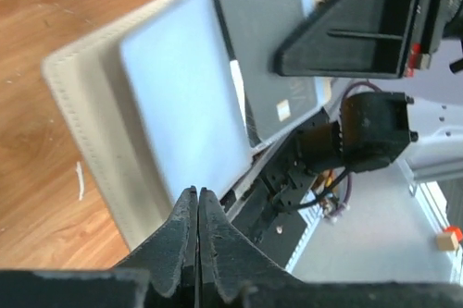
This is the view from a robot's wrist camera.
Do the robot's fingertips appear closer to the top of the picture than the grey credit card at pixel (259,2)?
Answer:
no
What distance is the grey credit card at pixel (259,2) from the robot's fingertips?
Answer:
~10.1 cm
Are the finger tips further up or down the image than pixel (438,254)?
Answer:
up
